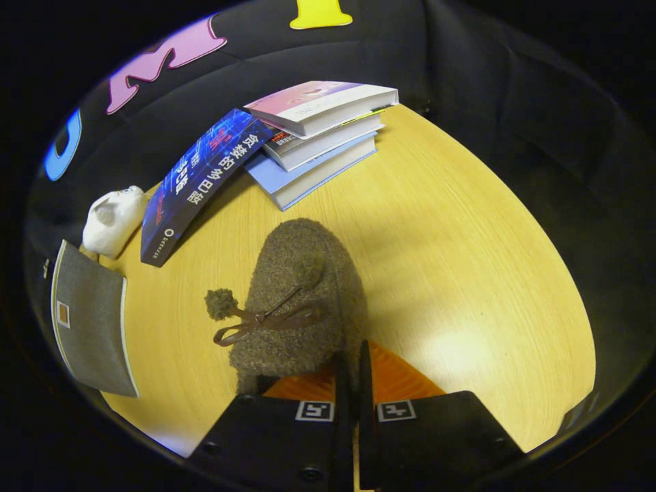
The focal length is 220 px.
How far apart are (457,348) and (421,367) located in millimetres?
31

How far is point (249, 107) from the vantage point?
30.5 centimetres

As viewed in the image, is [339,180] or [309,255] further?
[339,180]

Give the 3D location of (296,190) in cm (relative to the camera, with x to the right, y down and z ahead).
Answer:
(-3.8, -7.5, 25.7)

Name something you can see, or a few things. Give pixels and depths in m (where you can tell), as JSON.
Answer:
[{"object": "white toy", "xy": [112, 219]}, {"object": "wooden bench", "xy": [459, 260], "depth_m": 0.168}, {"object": "fuzzy brown shoe", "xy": [303, 294], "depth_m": 0.120}, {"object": "leaning blue book", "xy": [203, 184], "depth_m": 0.242}, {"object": "grey box", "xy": [91, 321]}]

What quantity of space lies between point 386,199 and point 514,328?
0.193 meters

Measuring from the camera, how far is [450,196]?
8.29 inches

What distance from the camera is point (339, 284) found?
0.128m

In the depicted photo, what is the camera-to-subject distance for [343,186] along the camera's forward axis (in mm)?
262

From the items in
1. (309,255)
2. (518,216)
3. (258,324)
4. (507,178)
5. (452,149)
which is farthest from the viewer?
(507,178)

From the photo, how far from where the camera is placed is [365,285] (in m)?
0.181

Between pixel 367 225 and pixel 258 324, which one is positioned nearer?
pixel 258 324

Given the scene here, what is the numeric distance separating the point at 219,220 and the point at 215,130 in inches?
6.74

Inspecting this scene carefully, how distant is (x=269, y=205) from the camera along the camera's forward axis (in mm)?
280

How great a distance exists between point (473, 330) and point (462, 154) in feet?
0.872

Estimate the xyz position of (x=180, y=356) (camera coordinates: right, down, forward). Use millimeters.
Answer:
(-177, 141, 187)

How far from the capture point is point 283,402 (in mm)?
60

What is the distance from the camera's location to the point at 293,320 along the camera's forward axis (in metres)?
0.107
